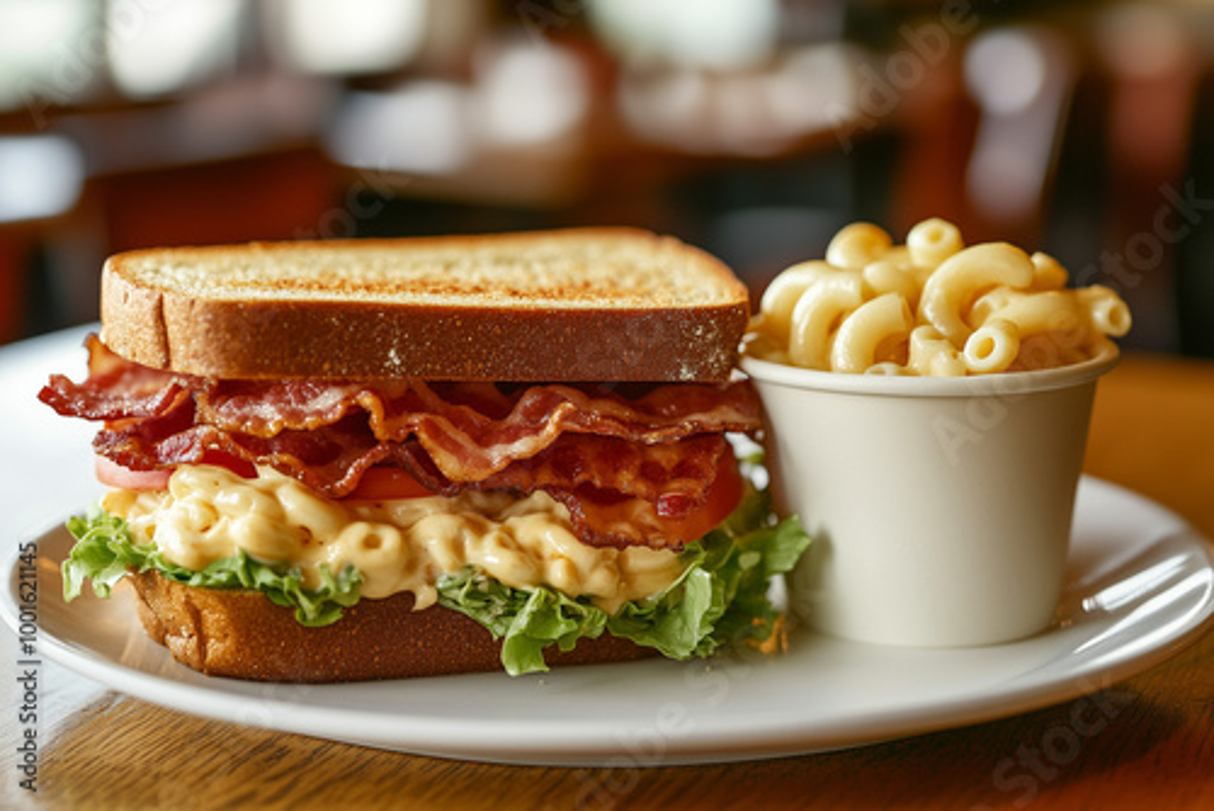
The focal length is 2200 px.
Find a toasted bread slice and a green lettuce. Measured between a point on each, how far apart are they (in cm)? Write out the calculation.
Toasted bread slice: at (433, 307), depth ≈ 40.8 cm
Green lettuce: at (501, 608), depth ≈ 40.3 cm
Offset in the image plane ≈ 5.7 cm
Depth offset = 40.8 - 40.3 = 0.5 cm
Distance = √(offset in the image plane² + depth offset²) = √(5.7² + 0.5²) = 5.7 cm
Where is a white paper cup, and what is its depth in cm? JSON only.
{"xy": [928, 496], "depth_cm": 41.7}
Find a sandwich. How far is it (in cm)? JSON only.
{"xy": [426, 455], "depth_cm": 41.0}
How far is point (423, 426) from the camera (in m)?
0.41
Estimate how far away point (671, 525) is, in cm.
41.6
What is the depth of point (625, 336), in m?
0.42
